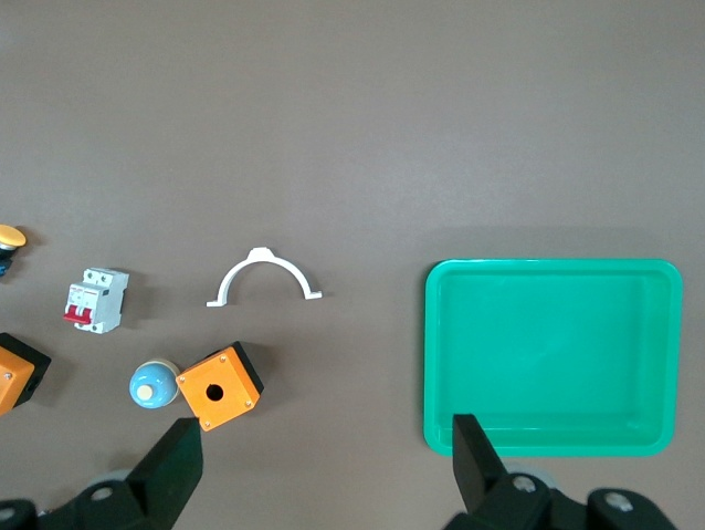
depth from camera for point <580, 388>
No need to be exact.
584 mm

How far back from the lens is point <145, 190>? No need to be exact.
570 mm

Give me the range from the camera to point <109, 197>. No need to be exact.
571 mm

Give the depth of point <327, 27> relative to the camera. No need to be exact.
552 mm

